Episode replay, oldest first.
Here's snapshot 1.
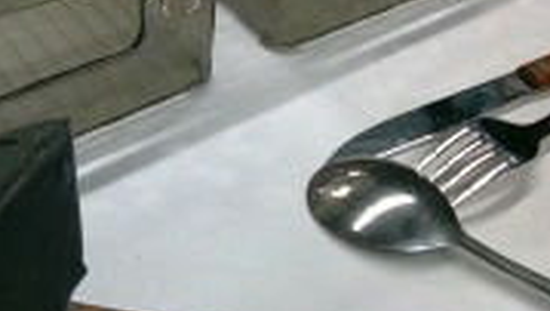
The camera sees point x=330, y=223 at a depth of 22 centimeters.
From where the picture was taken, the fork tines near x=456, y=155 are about 24 centimeters away.
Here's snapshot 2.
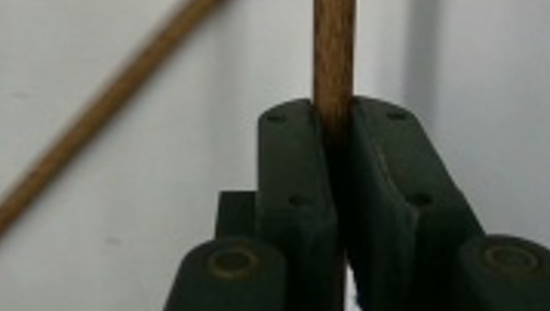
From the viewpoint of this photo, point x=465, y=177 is 15 centimeters away.
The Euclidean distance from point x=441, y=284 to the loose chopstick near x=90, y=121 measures 11 centimeters.
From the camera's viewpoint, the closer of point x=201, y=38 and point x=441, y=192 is point x=441, y=192.
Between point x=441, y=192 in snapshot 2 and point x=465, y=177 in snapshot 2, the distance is 8 centimeters.
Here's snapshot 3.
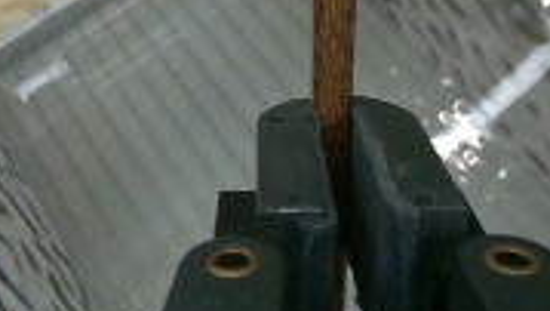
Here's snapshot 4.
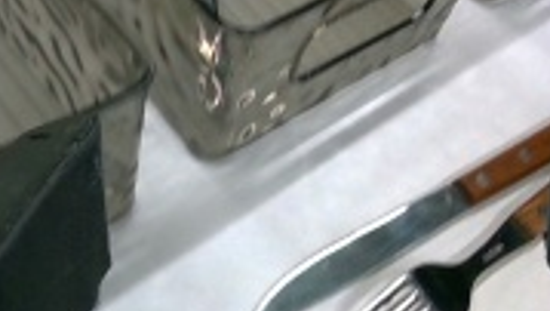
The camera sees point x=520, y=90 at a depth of 33 centimeters.
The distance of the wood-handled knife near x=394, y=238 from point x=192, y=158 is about 9 centimeters.
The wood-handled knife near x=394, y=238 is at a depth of 26 centimeters.
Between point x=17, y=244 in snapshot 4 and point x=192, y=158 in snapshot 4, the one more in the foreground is point x=17, y=244 in snapshot 4.
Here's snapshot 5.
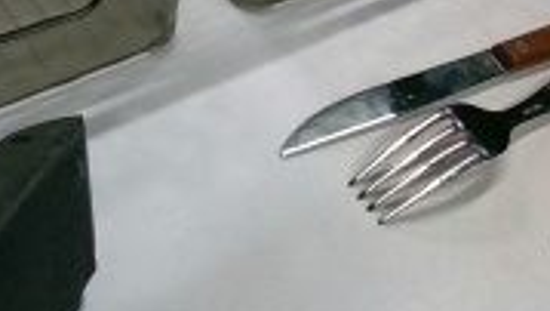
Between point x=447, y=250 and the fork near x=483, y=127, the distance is 5 centimeters.
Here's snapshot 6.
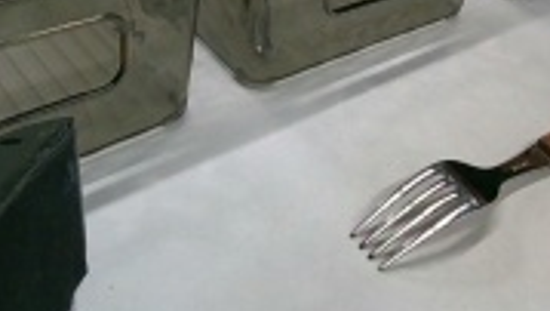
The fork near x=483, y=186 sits 25 centimeters from the camera.
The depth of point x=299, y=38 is 29 centimeters.
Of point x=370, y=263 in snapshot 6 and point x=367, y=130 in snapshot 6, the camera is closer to point x=370, y=263 in snapshot 6.
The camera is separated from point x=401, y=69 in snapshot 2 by 15 centimeters.
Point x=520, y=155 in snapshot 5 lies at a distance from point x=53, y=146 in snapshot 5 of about 20 centimeters.
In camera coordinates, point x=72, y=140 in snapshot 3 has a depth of 26 centimeters.
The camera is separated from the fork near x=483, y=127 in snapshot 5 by 23 centimeters.
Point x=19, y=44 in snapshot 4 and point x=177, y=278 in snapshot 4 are 11 centimeters apart.
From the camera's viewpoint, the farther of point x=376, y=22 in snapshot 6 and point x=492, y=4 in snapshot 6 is point x=492, y=4 in snapshot 6.
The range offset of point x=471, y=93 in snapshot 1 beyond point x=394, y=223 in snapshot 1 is 5 centimeters.
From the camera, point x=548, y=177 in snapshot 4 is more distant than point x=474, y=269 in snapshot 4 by 4 centimeters.
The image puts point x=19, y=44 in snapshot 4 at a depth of 27 centimeters.
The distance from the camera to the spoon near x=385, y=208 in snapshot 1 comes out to 23 centimeters.
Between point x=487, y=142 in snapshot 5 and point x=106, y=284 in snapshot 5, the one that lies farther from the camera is point x=487, y=142 in snapshot 5.
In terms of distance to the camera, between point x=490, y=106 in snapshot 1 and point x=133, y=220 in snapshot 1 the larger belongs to point x=490, y=106 in snapshot 1.
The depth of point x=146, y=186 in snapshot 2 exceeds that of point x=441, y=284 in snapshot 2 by 9 centimeters.
